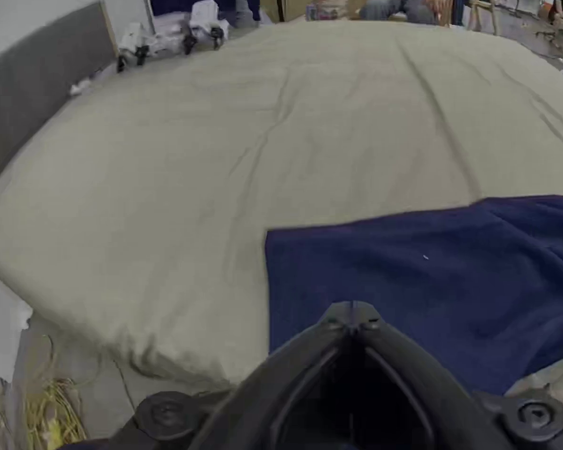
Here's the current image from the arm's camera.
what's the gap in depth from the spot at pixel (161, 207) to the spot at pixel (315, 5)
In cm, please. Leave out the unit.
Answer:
99.7
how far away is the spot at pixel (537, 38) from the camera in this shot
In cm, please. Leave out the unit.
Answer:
205.0
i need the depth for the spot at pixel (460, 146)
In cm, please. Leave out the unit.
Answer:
30.5
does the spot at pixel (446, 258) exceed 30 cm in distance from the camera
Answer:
no
